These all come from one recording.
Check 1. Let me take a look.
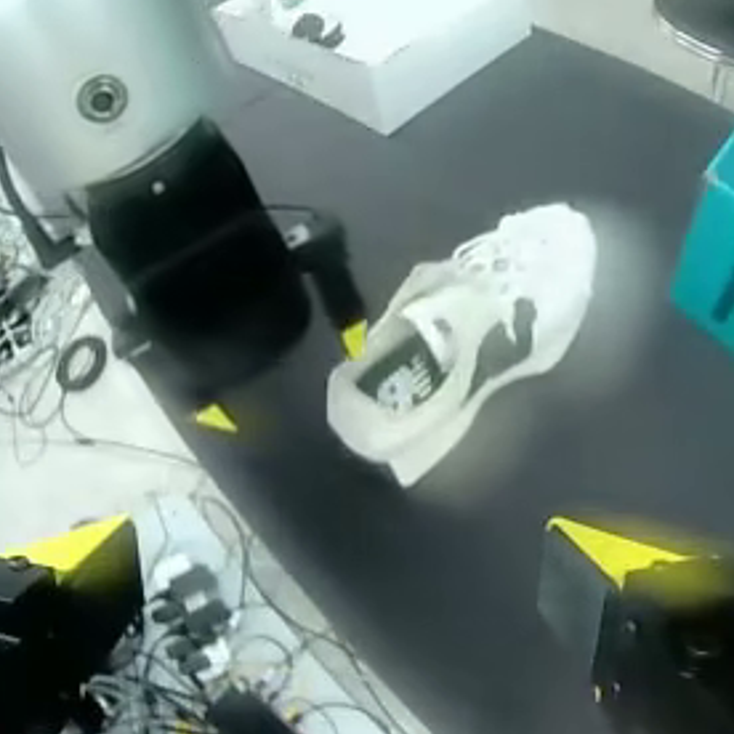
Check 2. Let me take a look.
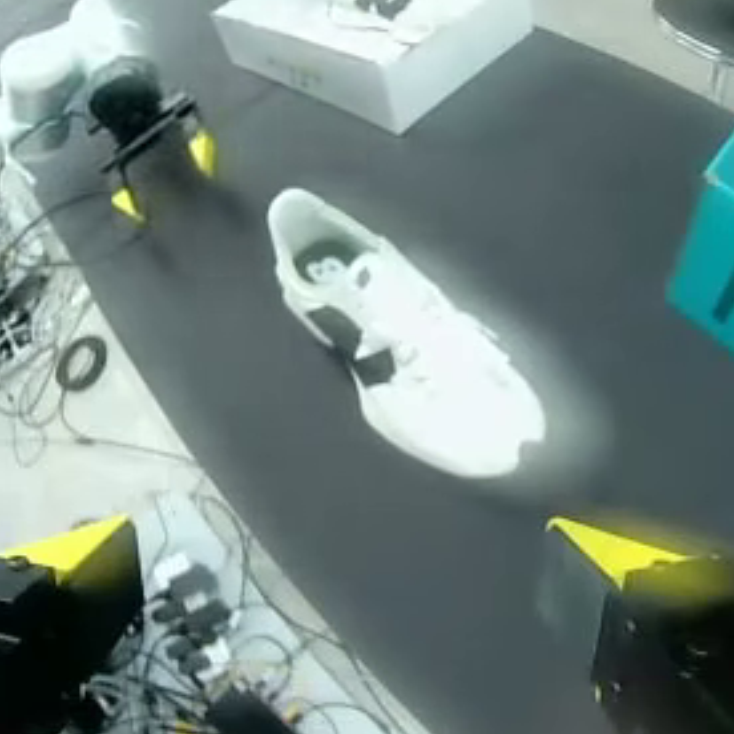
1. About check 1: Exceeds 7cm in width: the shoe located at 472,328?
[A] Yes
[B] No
A
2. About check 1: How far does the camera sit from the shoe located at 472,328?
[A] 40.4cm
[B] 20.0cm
A
